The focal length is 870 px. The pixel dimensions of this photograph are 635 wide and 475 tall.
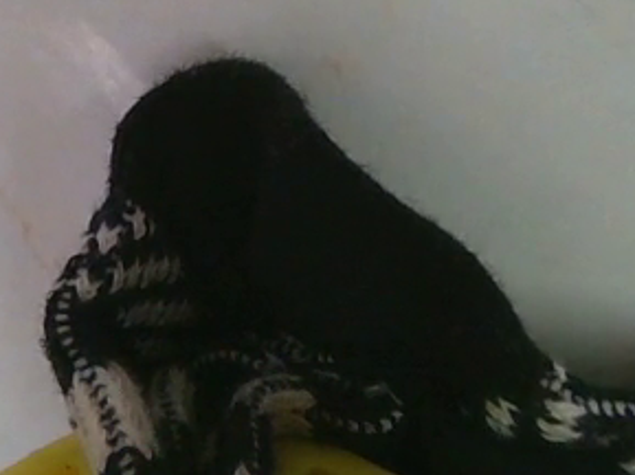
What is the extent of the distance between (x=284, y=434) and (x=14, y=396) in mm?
43

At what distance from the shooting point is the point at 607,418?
0.298 ft

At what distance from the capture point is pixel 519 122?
8.7 centimetres

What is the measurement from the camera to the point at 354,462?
0.087 meters

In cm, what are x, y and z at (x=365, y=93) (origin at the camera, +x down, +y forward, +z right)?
(-1.5, 8.8, 0.5)

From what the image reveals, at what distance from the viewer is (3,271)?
104mm

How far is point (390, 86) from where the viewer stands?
8.7cm

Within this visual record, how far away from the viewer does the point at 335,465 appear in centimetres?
8.7

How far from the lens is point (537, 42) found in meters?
0.084

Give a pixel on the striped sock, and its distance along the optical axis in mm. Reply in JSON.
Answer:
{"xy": [240, 245], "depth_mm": 90}

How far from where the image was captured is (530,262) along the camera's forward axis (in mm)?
94

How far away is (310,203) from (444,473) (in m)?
0.032

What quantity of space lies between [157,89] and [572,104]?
0.134ft

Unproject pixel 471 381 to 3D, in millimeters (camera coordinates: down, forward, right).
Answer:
(14, 91, 15)

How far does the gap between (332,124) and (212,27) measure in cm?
1.6
